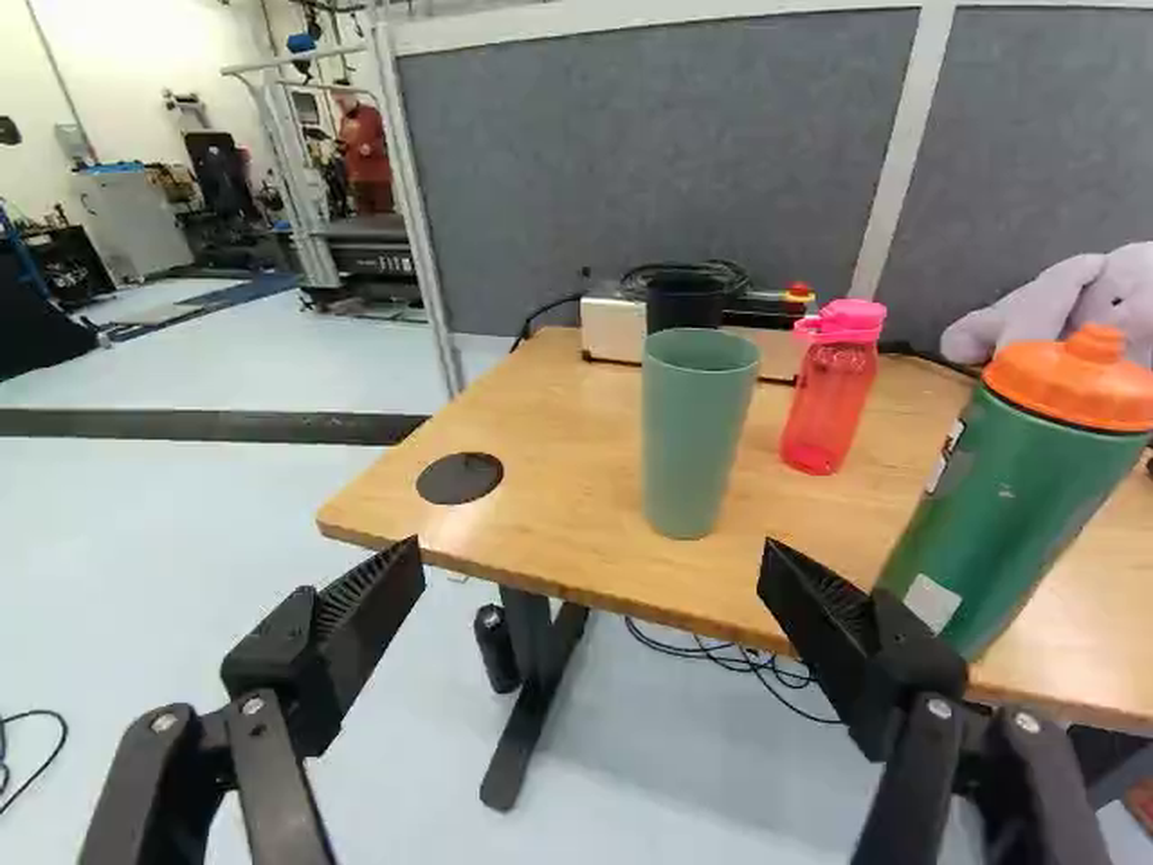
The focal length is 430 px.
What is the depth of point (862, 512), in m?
0.41
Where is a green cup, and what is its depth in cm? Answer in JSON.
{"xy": [698, 373], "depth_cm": 28.6}
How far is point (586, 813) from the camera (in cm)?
75.1
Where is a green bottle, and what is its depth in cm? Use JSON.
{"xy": [1054, 424], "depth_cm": 18.9}
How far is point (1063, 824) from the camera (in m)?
0.07
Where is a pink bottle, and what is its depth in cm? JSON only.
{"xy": [838, 368], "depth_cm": 39.6}
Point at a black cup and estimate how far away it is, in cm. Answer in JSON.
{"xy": [681, 298], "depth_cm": 45.0}
